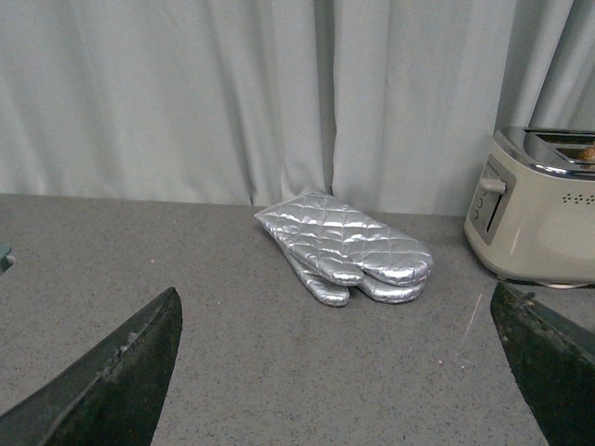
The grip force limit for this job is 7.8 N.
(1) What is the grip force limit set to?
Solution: 7.8 N
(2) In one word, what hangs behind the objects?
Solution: Curtain
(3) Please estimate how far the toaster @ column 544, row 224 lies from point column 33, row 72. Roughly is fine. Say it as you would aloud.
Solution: seventy-eight centimetres
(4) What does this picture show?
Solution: A pair of shiny silver oven mitts lies on a grey speckled surface in front of a pale curtain, with a cream and silver toaster at the right and dark gripper fingers in the lower corners.
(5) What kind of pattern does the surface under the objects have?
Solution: Fine speckles
